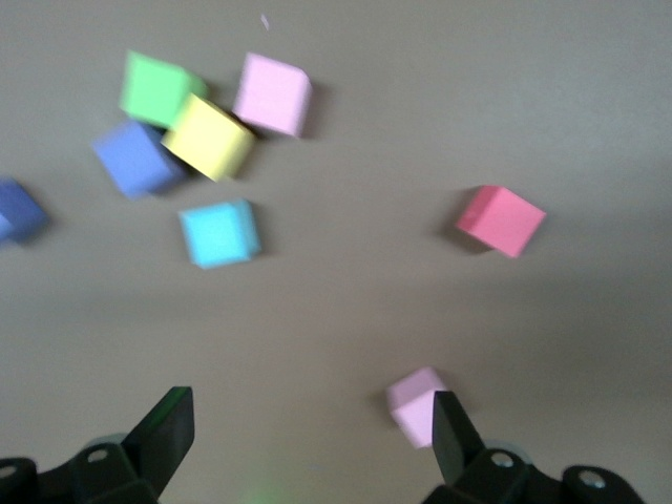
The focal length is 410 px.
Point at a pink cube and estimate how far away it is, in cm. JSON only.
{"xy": [500, 219], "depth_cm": 44.8}
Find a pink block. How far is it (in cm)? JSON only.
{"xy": [412, 394], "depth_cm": 51.9}
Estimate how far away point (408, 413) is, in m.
0.504
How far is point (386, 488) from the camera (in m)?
0.596
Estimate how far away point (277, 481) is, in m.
0.596
